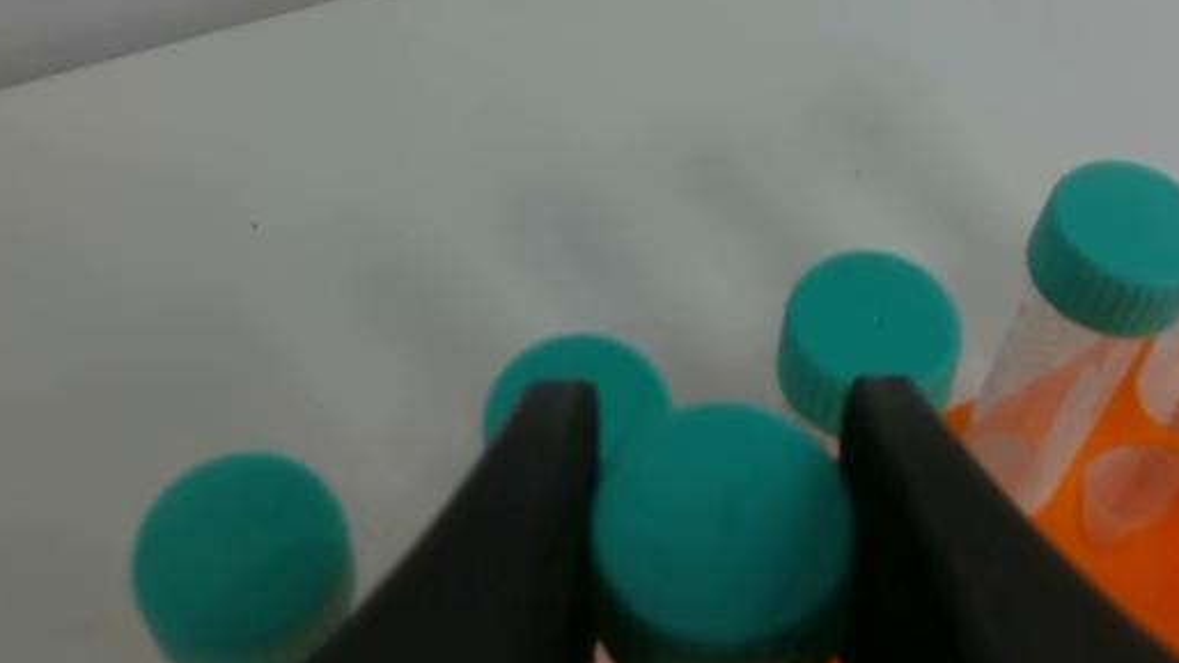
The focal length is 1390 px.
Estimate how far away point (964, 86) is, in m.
0.370
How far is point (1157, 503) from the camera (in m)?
0.245
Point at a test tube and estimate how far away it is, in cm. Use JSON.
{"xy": [723, 535], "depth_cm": 10.2}
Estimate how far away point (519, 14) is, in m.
0.378
